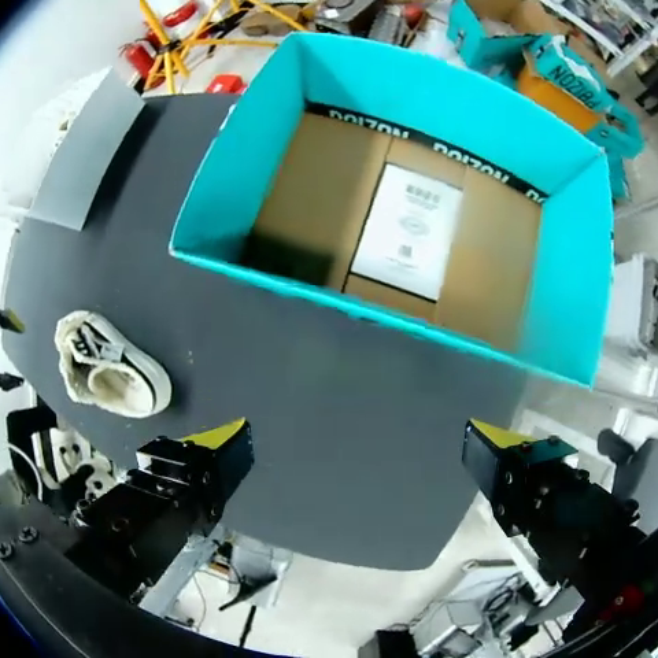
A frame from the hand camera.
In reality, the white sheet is 11.1 centimeters wide.
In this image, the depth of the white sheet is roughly 35.3 centimeters.
